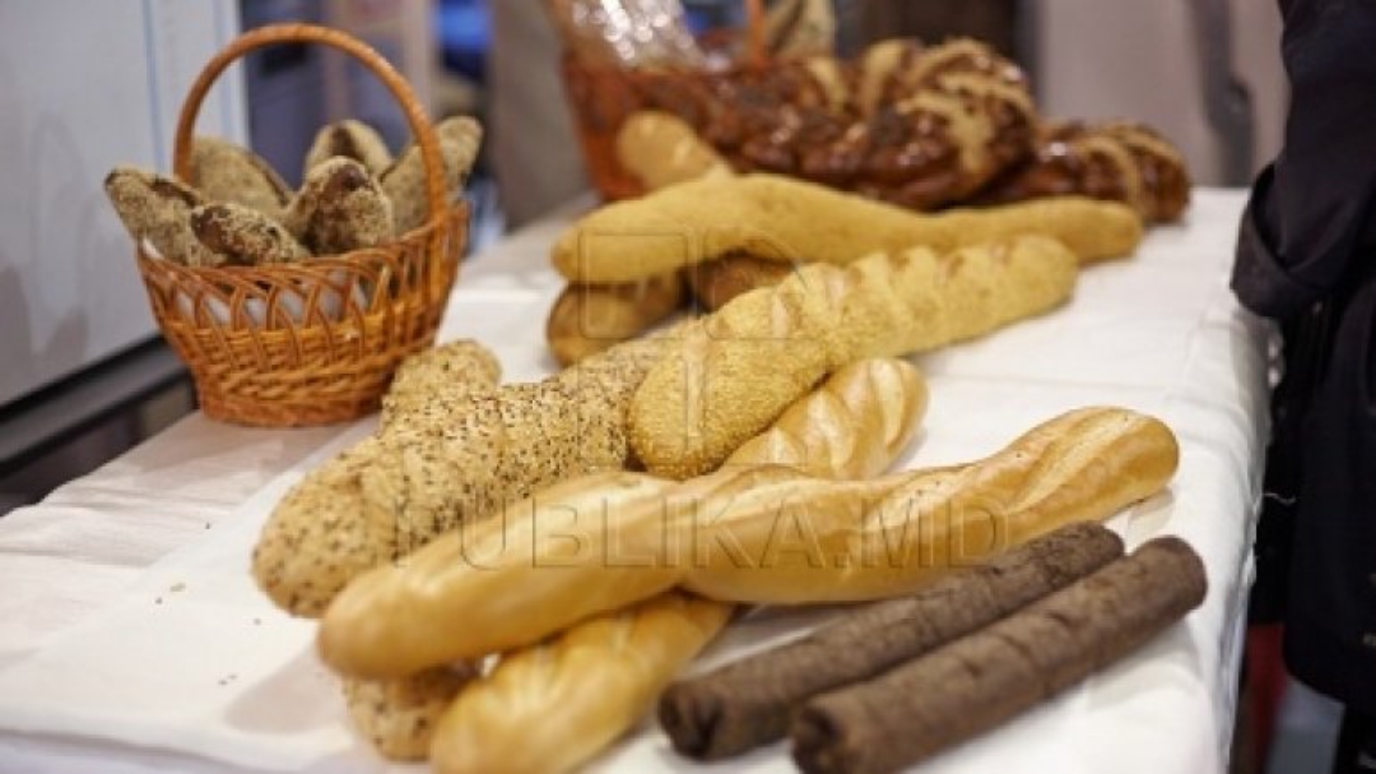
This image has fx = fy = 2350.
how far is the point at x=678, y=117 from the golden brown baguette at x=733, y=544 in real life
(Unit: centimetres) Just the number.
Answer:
100
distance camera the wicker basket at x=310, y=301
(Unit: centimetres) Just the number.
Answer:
170
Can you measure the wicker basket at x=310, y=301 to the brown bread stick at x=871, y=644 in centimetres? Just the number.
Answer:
59
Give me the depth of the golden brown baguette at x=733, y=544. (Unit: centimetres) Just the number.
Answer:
137
